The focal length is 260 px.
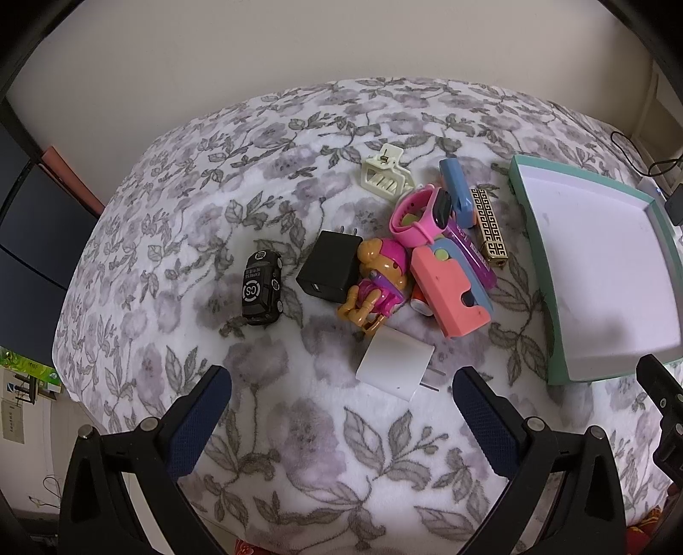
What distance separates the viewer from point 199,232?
0.963 feet

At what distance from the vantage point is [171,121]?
51.9cm

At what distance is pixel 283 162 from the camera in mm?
302

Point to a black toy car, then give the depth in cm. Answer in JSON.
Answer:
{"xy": [261, 288], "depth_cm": 20.9}

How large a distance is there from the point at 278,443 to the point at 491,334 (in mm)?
189

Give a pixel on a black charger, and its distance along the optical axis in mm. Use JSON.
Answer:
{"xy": [328, 266], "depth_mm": 202}

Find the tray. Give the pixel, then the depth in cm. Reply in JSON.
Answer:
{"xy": [535, 238], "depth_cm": 18.0}

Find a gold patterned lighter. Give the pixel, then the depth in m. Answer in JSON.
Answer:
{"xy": [489, 224], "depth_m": 0.201}

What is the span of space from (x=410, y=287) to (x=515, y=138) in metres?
0.282

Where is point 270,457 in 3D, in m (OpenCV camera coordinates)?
(-0.056, 0.131, 0.176)

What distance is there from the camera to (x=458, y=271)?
6.60 inches

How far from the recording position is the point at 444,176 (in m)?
0.207

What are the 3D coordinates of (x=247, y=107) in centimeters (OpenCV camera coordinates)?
(-20.1, -40.1, 43.5)

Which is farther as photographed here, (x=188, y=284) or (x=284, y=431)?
(x=188, y=284)

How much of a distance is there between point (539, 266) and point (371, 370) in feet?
0.552

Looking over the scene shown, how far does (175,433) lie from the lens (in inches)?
2.39

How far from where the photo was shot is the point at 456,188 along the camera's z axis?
0.194 m

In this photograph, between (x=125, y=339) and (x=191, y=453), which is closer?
(x=191, y=453)

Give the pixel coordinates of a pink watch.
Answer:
(421, 213)

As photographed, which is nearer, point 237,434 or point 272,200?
point 237,434

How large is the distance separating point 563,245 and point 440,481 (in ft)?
0.790

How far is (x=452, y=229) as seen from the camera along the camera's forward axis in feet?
0.598

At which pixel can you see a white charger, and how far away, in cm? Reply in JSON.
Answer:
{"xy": [394, 368], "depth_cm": 16.4}
